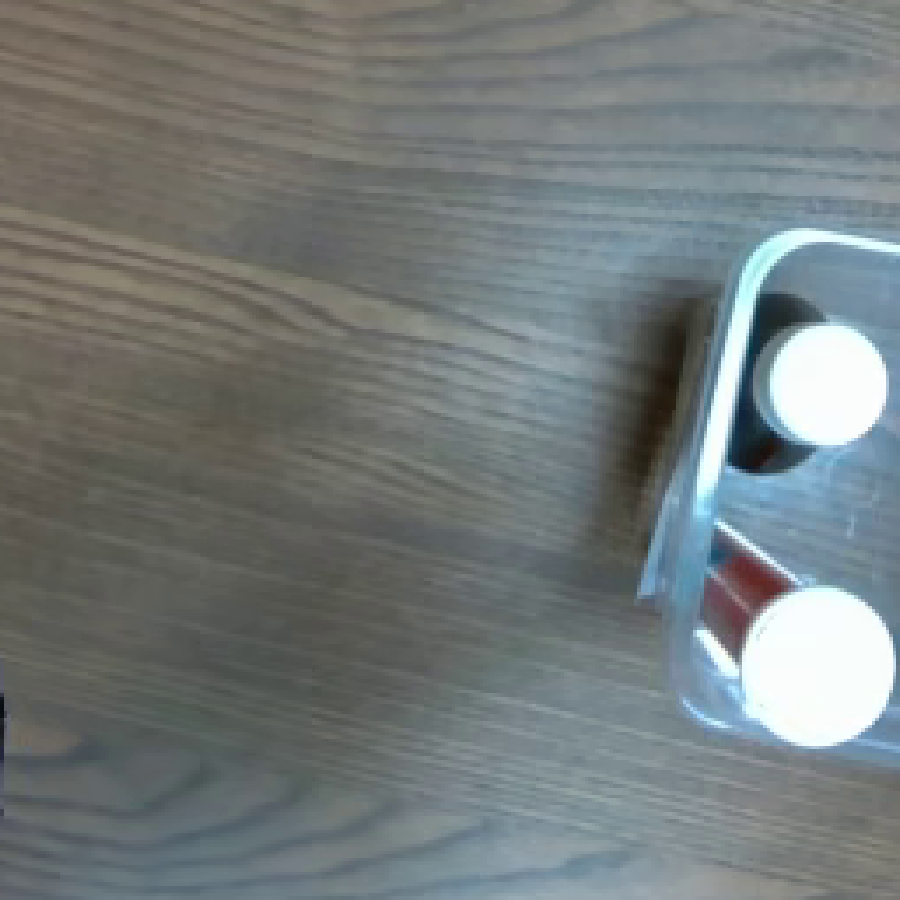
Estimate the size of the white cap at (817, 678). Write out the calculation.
Actual size ≈ 3.4 cm
Edge pixels: (817, 590), (817, 747)
Size in pixels = 747 - 590 = 157 px
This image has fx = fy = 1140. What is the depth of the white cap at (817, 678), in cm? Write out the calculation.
Distance from the camera = focal length × actual size / size in pixels = 1140 × 3.4 / 157 = 24.7 cm
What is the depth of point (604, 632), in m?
0.382
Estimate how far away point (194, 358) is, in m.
0.376
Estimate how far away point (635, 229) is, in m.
0.390
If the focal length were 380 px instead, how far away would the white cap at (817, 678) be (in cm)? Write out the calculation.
Distance from the camera = focal length × actual size / size in pixels = 380 × 3.4 / 157 = 8.2 cm
